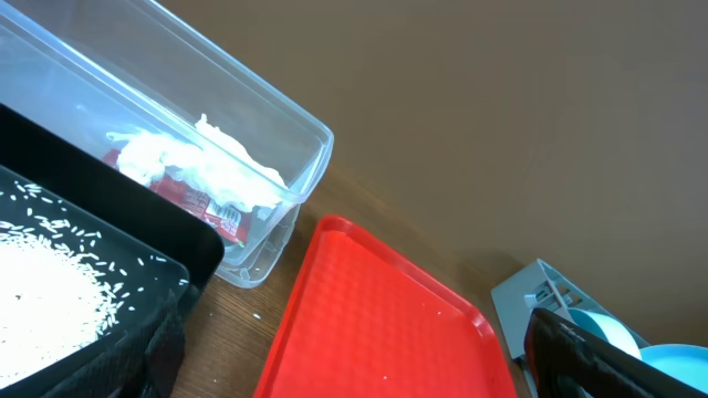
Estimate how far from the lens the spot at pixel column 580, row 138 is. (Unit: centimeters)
55.3
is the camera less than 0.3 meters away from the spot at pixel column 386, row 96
no
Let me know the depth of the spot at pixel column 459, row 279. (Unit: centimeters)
59.8
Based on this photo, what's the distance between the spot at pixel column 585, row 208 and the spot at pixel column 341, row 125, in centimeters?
43.4
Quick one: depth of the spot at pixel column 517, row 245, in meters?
0.648
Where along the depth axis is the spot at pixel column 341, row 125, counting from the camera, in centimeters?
58.7
